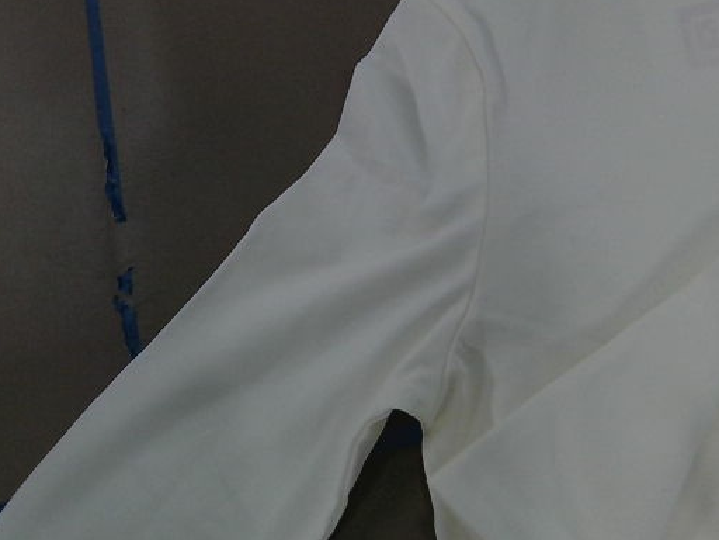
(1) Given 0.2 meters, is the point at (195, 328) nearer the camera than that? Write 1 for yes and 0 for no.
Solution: 0
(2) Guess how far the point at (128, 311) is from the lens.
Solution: 0.356 meters
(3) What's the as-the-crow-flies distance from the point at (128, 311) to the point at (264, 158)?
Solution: 0.113 meters
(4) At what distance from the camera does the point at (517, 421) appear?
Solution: 0.277 meters
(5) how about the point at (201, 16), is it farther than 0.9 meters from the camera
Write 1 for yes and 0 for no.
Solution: 0
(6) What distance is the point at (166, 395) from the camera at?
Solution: 0.338 meters
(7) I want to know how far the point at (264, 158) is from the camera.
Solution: 0.346 meters
